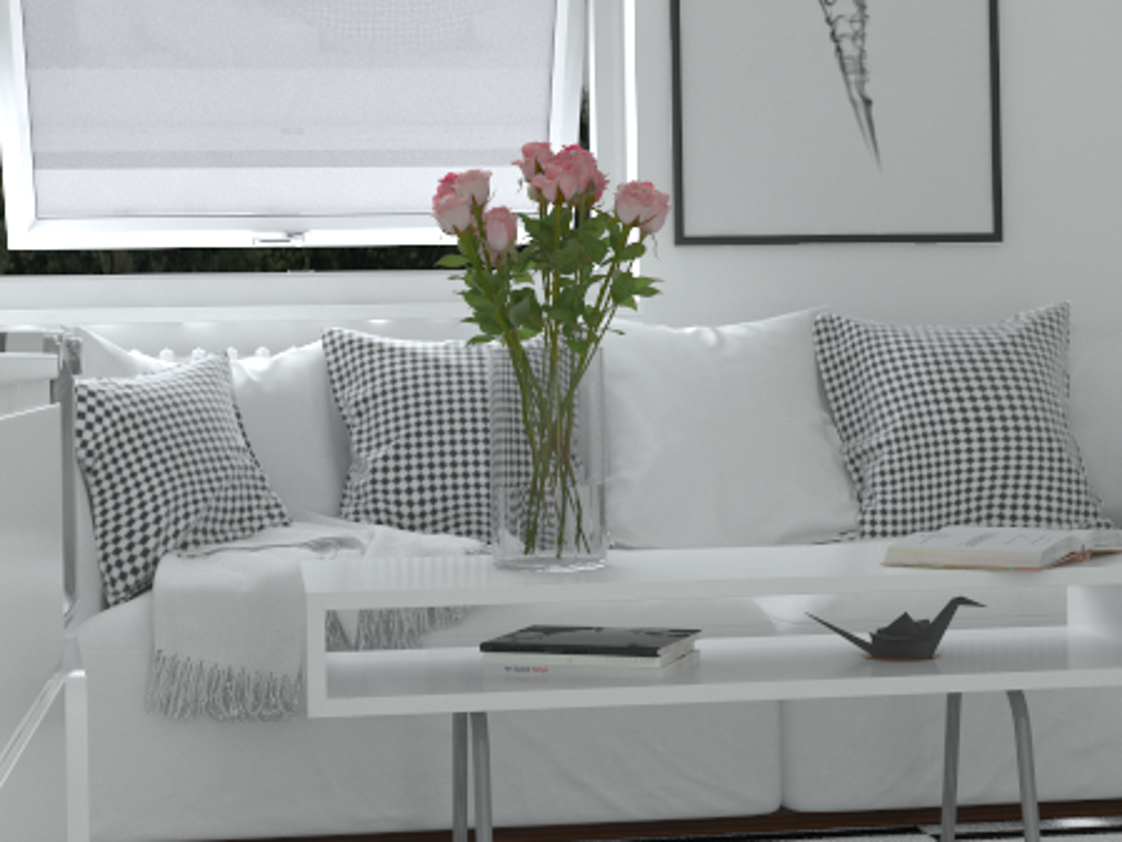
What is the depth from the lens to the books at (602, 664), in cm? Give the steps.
Edges: (480, 663), (692, 662)
Physical span across the view ~ 29.6 cm
Span in pixels = sqrt((692 - 480)**2 + (663 - 662)**2) = 212 px
Focal length ~ 2220 px
Depth = focal length * physical span / span in pixels = 2220 * 29.6 / 212 = 310.0 cm
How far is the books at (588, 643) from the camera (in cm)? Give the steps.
Edges: (482, 641), (694, 647)
Physical span across the view ~ 29.8 cm
Span in pixels = sqrt((694 - 482)**2 + (647 - 641)**2) = 212 px
Depth = focal length * physical span / span in pixels = 2220 * 29.8 / 212 = 312.1 cm
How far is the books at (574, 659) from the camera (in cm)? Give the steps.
Edges: (480, 657), (691, 655)
Physical span across the view ~ 29.5 cm
Span in pixels = sqrt((691 - 480)**2 + (657 - 655)**2) = 211 px
Depth = focal length * physical span / span in pixels = 2220 * 29.5 / 211 = 310.4 cm
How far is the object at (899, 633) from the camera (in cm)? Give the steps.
Edges: (816, 622), (982, 603)
Physical span across the view ~ 23.6 cm
Span in pixels = sqrt((982 - 816)**2 + (622 - 603)**2) = 167 px
Depth = focal length * physical span / span in pixels = 2220 * 23.6 / 167 = 313.7 cm
